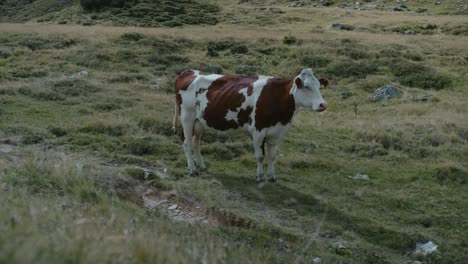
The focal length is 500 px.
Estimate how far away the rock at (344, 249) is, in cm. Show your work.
Edges: (334, 250), (351, 250)
Physical size ≈ 26.5 cm
Size in the image = 351 - 334 = 17 px
Depth = focal length · physical size / size in the image = 500 · 26.5 / 17 = 779.4 cm
